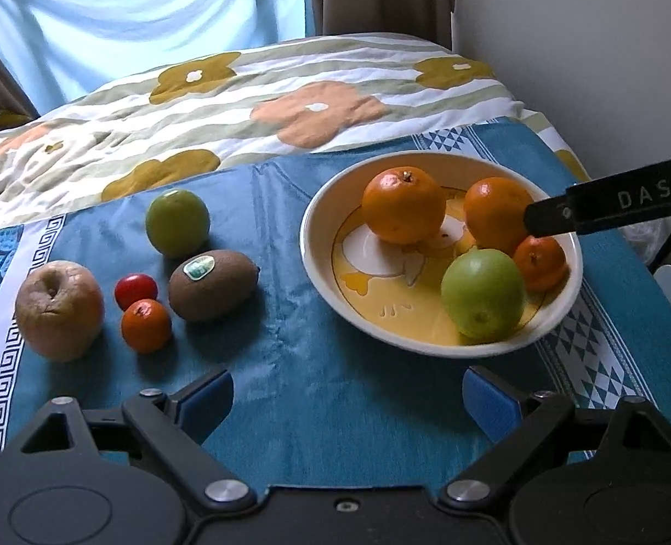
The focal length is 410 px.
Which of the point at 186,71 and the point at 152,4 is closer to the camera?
the point at 186,71

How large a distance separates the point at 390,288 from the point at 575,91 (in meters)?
0.929

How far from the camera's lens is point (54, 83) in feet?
4.125

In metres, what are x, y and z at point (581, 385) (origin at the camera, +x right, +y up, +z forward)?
(0.161, -0.074, 0.227)

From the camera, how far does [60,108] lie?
3.485 ft

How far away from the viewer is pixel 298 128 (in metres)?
0.819

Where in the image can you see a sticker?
(199, 268)

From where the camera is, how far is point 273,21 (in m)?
1.391

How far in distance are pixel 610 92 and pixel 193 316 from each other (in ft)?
3.194

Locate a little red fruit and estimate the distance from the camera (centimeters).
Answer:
(136,289), 27.7 centimeters

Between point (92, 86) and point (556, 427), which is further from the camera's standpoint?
point (92, 86)

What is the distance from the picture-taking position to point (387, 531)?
0.053 m

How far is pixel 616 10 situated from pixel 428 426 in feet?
3.124

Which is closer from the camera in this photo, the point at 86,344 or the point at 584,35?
the point at 86,344

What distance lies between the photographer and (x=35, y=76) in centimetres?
119.9

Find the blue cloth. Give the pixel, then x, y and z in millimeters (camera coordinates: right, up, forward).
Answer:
(328, 394), at (-5, -73, 238)

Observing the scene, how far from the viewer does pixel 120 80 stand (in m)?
1.120

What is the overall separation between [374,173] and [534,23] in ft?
3.160

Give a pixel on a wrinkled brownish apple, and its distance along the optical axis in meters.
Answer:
[60, 309], 0.229 meters

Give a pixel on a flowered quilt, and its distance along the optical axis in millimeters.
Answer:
(256,120), 846 millimeters

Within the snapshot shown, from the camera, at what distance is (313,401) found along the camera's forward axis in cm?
23.6

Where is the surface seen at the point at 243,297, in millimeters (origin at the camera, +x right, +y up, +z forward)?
(-64, -17, 277)
